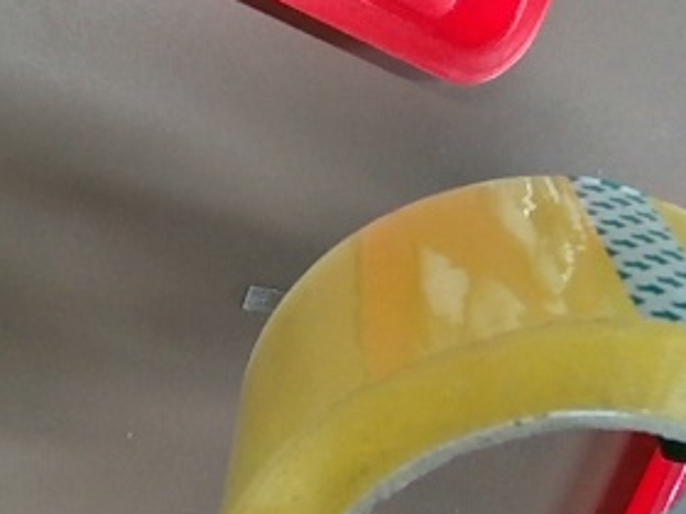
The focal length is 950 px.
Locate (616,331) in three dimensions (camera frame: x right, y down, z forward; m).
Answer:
(0.035, 0.009, 0.121)

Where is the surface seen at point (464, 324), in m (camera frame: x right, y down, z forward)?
(0.016, 0.009, 0.127)

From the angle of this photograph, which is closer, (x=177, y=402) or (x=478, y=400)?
(x=478, y=400)

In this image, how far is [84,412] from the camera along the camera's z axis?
0.382 meters

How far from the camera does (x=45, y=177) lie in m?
0.343

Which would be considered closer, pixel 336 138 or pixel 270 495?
pixel 270 495

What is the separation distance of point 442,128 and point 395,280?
287mm

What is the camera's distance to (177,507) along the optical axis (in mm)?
420

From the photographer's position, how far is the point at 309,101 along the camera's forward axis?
386 mm

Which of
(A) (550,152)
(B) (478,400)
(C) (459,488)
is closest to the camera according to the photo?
(B) (478,400)

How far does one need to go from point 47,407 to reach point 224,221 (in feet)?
0.331

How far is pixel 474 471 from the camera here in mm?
507

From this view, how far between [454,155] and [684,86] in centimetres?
14.5

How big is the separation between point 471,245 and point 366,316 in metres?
0.020

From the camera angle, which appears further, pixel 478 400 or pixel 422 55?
pixel 422 55

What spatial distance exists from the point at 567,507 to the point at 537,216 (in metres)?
0.445

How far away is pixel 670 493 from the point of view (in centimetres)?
56.3

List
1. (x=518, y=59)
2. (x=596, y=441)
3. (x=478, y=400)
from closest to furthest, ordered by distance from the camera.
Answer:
(x=478, y=400) → (x=518, y=59) → (x=596, y=441)

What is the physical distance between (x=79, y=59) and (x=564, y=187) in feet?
0.746

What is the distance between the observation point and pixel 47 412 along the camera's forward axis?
1.226 ft

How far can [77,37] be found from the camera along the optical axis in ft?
1.089

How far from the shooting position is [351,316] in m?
0.143

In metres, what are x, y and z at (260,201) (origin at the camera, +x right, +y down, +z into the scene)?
(-0.034, -0.023, 0.390)
